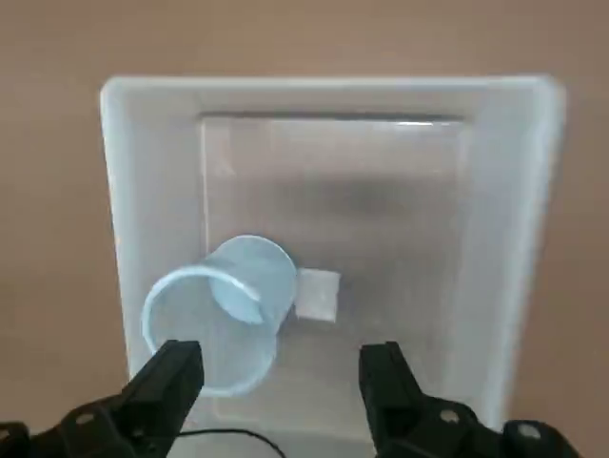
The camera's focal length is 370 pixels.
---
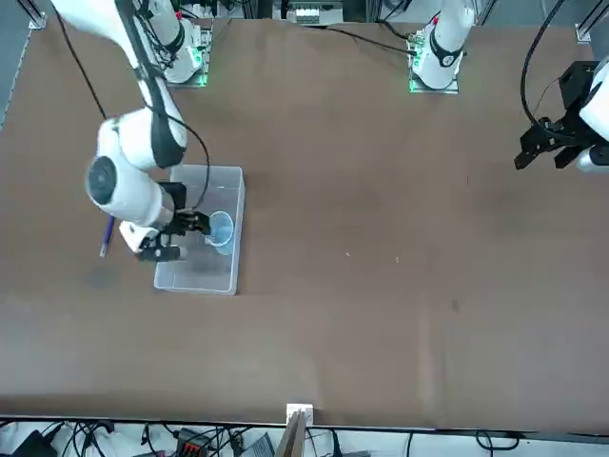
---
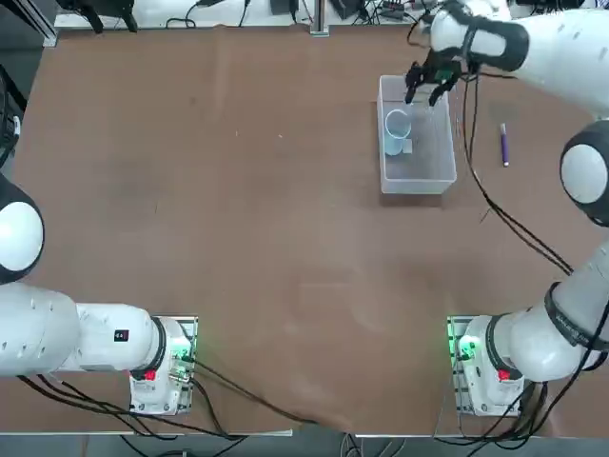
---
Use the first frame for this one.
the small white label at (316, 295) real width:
0.035m
